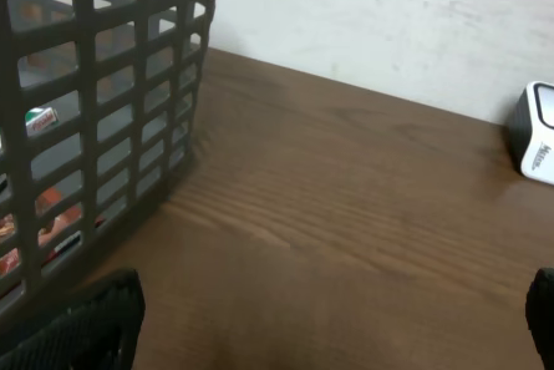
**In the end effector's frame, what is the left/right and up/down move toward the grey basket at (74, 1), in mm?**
Jog 100 millimetres to the left and 54 millimetres up.

